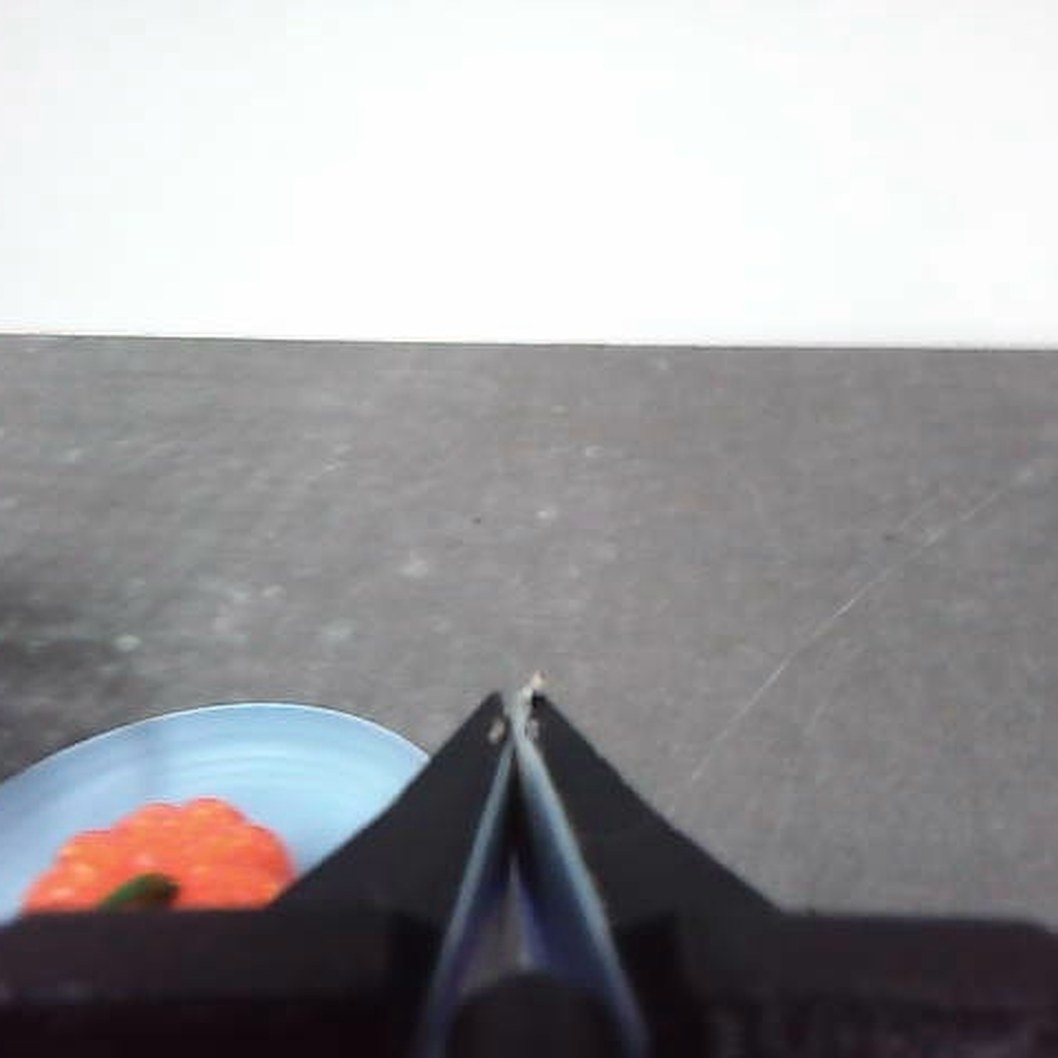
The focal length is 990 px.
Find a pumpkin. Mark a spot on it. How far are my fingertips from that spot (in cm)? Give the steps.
Where the fingertips would meet: at (515, 717), depth ≈ 13.4 cm
Pumpkin: at (157, 862), depth ≈ 29.1 cm
Forward = object depth - fingertip depth = 29.1 - 13.4 = 15.7 cm
Right of the fingertips ≈ -10.4 cm
Down from the fingertips ≈ 7.2 cm
Straight-line distance = √(forward² + right² + down²) = √(15.7² + (-10.4)² + 7.2²) = 20.2 cm
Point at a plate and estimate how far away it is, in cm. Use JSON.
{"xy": [267, 761], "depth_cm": 39.1}
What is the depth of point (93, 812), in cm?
37.5
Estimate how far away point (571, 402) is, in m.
0.696
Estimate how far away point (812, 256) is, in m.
0.737
